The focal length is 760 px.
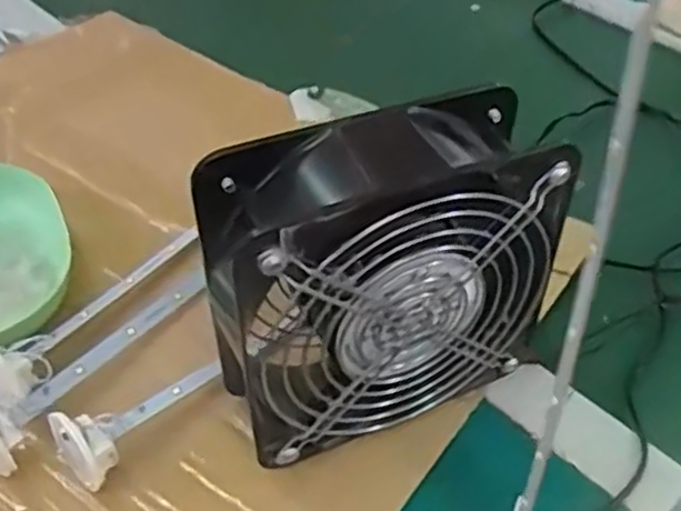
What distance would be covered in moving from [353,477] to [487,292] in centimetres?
10.8

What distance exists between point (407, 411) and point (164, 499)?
0.391 feet

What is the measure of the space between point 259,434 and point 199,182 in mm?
121

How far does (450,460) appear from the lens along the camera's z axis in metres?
0.363

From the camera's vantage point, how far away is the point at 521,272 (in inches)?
13.12

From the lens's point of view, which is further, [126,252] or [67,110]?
[67,110]

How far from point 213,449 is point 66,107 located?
355 millimetres

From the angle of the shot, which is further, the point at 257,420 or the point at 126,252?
the point at 126,252

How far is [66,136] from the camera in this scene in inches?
23.88

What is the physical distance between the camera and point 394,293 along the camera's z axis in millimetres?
304

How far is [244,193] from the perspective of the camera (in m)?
0.300

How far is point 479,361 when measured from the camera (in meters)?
0.366

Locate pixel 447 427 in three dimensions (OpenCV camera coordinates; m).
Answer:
(0.053, 0.085, 0.374)

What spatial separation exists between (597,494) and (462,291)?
0.413 ft

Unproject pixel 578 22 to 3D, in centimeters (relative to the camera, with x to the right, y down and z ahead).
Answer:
(23.2, -22.7, 72.9)

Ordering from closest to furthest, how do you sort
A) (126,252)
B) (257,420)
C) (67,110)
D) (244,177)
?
(244,177), (257,420), (126,252), (67,110)

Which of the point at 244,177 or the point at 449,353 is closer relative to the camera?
the point at 244,177

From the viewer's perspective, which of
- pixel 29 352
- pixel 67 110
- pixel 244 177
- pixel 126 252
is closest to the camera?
pixel 244 177

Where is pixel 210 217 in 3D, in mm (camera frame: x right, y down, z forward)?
(-51, -15, 302)

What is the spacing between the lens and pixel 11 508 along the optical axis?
0.350 metres

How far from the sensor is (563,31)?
70.7 cm

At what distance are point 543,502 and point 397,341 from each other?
0.347 feet

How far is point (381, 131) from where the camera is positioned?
31.0 cm
